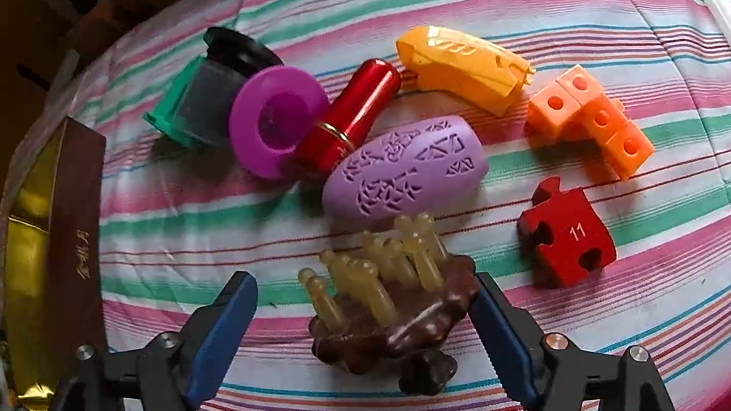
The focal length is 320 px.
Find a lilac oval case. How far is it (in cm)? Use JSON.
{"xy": [421, 166], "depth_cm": 12.6}
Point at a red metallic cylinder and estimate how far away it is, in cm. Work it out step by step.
Pixel: (344, 126)
Edges: (330, 105), (367, 134)
Size in pixels = sqrt((367 - 330)^2 + (134 - 105)^2) = 47 px
Actual size ≈ 2.3 cm
Distance from the camera = focal length * actual size / size in pixels = 320 * 2.3 / 47 = 15.7 cm
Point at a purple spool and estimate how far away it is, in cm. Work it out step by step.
Pixel: (281, 103)
Edges: (246, 168), (300, 69)
Size in pixels = sqrt((300 - 246)^2 + (168 - 69)^2) = 113 px
Actual size ≈ 5.7 cm
Distance from the camera = focal length * actual size / size in pixels = 320 * 5.7 / 113 = 16.1 cm
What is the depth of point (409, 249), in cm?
10.1
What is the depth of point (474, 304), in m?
0.100
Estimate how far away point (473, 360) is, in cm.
11.6
